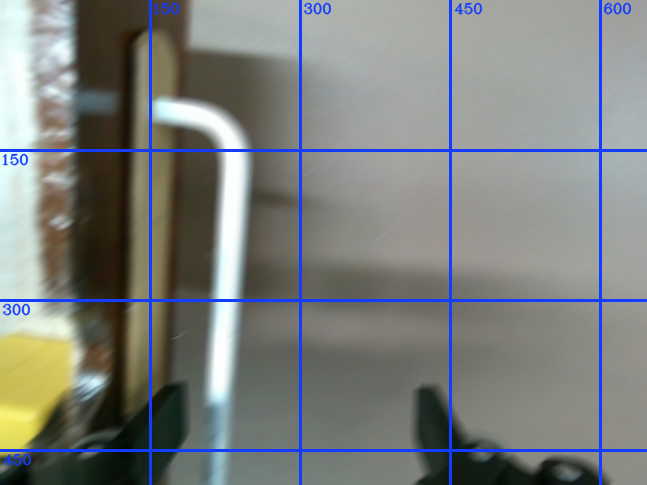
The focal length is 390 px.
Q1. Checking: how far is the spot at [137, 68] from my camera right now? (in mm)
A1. 123 mm

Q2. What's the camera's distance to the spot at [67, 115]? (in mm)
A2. 102 mm

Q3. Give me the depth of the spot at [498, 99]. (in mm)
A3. 265 mm

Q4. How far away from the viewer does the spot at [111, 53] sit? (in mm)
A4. 113 mm

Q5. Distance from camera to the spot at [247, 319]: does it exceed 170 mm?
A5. Yes

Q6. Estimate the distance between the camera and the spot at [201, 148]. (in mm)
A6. 277 mm

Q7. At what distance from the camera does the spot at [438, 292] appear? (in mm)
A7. 290 mm

